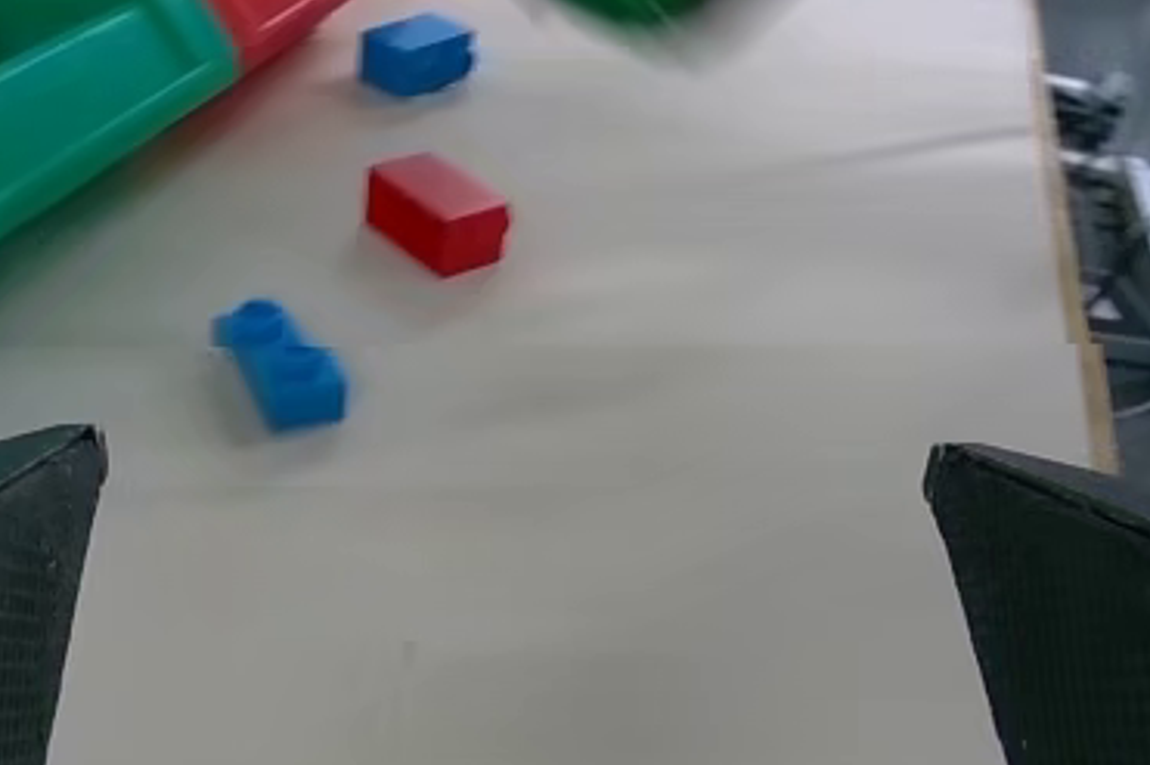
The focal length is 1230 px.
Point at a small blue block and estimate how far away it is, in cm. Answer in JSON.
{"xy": [296, 379], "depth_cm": 23.5}
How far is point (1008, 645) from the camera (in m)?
0.088
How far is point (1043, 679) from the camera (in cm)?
8.2
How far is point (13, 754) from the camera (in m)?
0.080
